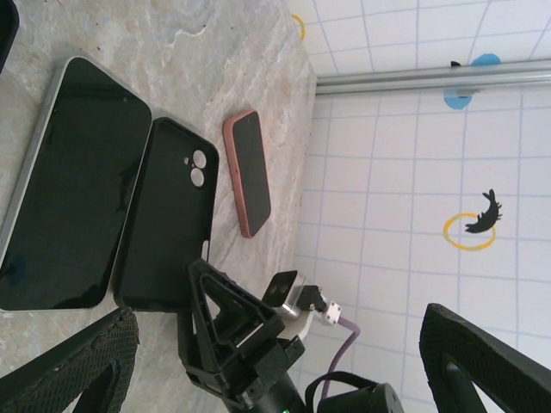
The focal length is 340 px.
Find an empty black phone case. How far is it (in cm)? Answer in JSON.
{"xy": [168, 215], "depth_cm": 28.3}
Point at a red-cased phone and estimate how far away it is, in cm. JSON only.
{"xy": [248, 172], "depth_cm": 39.8}
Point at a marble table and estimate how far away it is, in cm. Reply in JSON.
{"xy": [223, 52], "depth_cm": 35.3}
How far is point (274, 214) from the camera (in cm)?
51.3
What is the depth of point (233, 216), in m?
0.40
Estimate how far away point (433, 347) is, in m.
0.09
